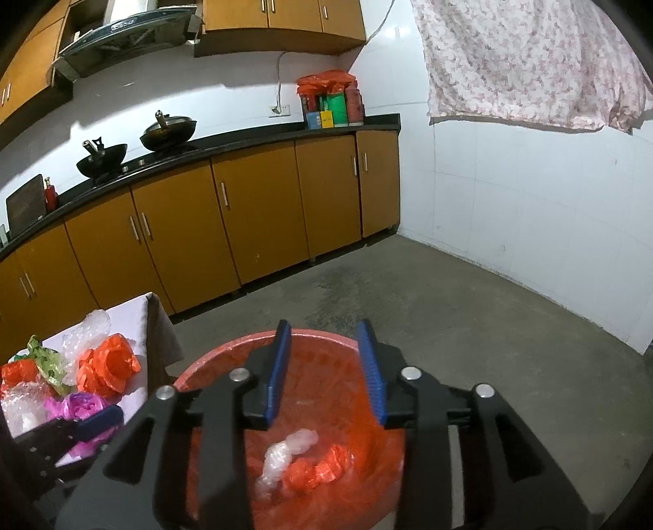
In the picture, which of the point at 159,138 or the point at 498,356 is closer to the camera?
the point at 498,356

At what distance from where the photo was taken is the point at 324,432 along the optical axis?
0.340 metres

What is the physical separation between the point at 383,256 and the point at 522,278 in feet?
2.810

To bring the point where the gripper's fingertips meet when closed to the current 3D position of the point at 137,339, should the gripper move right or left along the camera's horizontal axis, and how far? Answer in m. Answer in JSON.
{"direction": "left", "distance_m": 0.289}

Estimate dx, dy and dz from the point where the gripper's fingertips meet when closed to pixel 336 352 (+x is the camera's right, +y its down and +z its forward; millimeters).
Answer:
(13, 73, 181)

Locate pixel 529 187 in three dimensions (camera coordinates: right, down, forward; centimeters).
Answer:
(97.9, -38.4, 85.9)

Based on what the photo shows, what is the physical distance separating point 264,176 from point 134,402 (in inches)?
42.47

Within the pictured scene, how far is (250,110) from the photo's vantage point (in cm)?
139.8

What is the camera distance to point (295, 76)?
1.435m

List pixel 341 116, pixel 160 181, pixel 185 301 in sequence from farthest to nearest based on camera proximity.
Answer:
1. pixel 341 116
2. pixel 185 301
3. pixel 160 181

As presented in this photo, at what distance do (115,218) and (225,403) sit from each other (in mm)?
1155

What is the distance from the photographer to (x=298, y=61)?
1.389 m

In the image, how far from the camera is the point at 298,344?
327 mm

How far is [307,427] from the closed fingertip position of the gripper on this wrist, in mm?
317

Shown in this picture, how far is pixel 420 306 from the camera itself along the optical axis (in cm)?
106.5

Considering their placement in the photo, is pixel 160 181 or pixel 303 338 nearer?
pixel 303 338

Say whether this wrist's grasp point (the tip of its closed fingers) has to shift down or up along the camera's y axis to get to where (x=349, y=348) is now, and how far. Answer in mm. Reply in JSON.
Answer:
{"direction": "down", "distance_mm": 63}

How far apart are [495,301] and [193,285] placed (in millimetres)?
1463

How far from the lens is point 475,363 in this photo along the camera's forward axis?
2.411 feet

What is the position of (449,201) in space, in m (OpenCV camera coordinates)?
(0.729, -0.387, 1.304)

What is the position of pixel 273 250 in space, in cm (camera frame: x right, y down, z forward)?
(-26.8, -8.7, 127.7)

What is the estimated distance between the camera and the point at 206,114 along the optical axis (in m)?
1.258

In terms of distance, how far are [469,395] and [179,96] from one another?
71.11 inches

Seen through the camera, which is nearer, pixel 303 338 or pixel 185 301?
pixel 303 338

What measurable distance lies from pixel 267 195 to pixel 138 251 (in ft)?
2.200

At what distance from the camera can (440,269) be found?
131.1 centimetres

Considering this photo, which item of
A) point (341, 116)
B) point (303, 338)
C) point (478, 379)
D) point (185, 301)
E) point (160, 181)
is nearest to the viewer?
point (303, 338)
